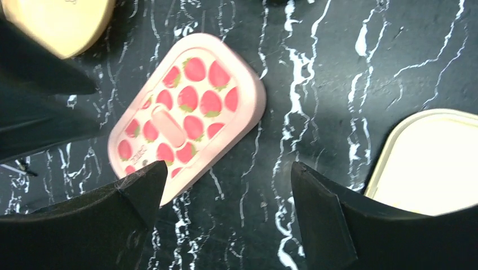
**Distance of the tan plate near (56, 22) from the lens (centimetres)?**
Around 33 cm.

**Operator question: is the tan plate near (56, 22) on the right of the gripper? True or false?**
False.

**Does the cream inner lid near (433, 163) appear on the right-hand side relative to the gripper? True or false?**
True.

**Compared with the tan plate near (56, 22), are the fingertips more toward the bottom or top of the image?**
Bottom.

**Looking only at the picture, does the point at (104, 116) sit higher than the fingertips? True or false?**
True.

